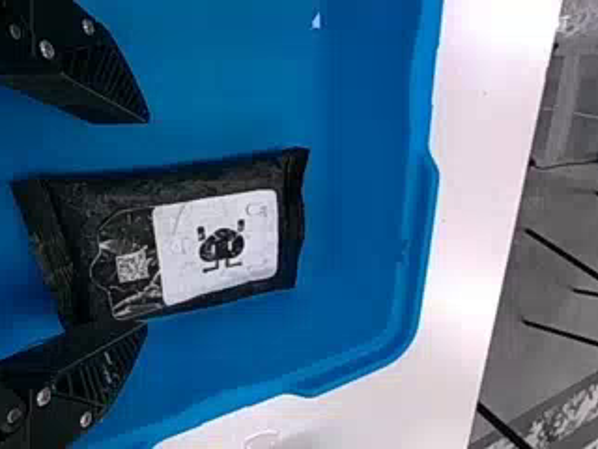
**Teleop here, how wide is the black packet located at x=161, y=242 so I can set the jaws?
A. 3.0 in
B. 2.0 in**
A.

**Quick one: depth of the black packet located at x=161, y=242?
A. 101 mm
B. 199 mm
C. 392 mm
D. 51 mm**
B.

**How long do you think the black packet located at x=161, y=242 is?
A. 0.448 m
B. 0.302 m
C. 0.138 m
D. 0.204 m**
C.

